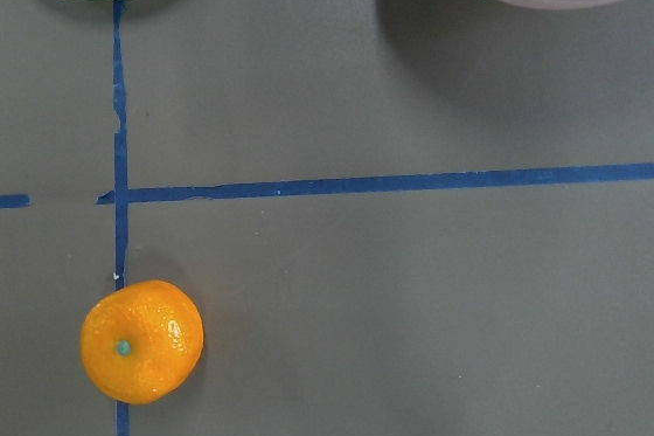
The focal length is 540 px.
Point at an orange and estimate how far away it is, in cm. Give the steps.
Pixel: (141, 336)
Edges: (87, 370), (199, 314)
Apparent span = √((199 − 87)² + (370 − 314)²) = 125 px
Physical span ≈ 7.4 cm
Distance from the camera = focal length × physical span ÷ apparent span = 540 × 7.4 ÷ 125 = 32.0 cm
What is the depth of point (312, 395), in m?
0.357
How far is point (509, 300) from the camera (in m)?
0.339
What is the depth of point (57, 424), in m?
0.386
